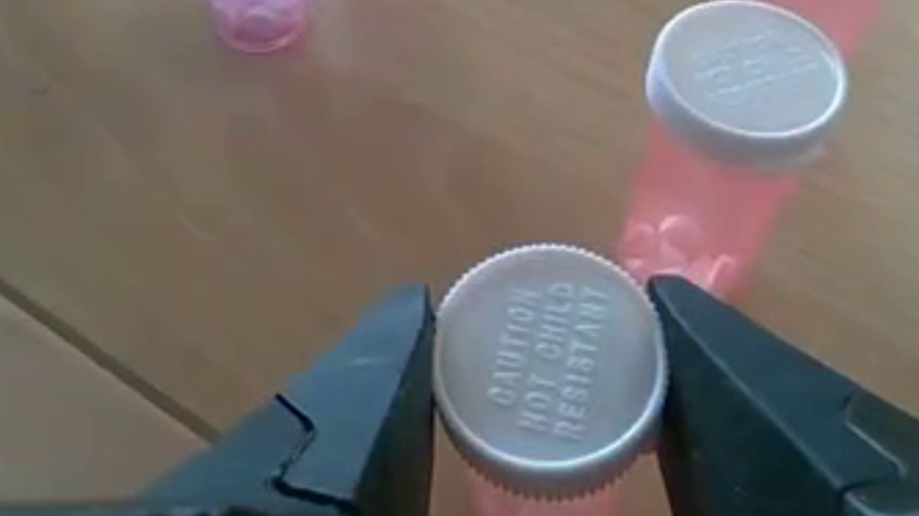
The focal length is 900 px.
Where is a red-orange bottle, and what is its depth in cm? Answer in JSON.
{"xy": [545, 418], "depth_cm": 8.9}
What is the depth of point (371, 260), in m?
0.174
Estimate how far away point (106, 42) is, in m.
0.207
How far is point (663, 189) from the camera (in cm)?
14.1
